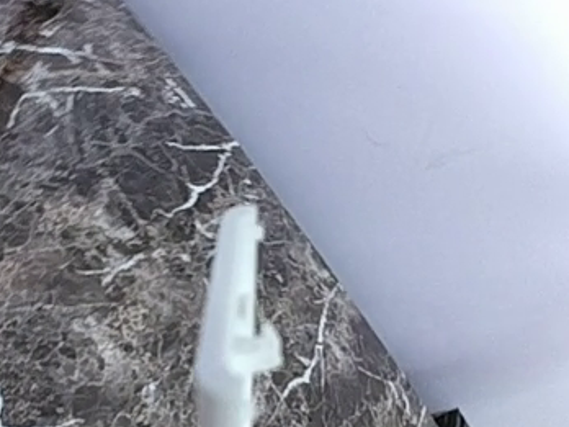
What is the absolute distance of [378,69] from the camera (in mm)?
578

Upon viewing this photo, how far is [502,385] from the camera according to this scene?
62.7 cm

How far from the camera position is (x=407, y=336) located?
0.65 metres

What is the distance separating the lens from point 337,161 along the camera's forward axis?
61.5cm

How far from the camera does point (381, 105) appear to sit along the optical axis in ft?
1.93

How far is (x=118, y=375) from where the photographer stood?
0.919ft

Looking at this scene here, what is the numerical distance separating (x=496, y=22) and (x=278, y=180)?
0.30 meters

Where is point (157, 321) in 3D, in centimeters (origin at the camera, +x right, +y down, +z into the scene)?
(-7.6, 6.5, 32.8)

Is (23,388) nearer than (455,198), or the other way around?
(23,388)

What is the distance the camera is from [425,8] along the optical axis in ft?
1.79

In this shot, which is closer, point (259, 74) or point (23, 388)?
point (23, 388)

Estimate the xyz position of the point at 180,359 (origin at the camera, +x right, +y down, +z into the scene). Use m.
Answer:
(-0.062, 0.087, 0.324)

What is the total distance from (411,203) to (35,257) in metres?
0.42

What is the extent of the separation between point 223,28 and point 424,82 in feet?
0.75

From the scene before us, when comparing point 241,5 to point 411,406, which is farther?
point 241,5

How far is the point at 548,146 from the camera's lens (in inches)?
21.42

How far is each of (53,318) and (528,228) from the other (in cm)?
49.2

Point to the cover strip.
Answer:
[228, 409]
